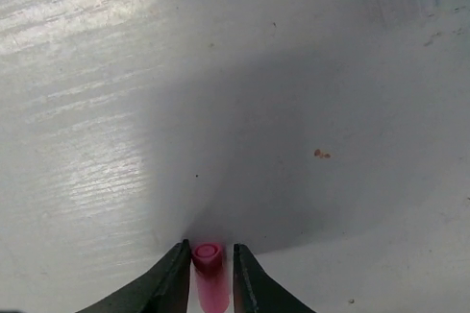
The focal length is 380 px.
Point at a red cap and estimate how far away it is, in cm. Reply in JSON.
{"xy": [206, 253], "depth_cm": 14.7}
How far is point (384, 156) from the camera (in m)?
0.135
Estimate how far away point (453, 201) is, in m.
0.146
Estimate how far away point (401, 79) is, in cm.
12.2
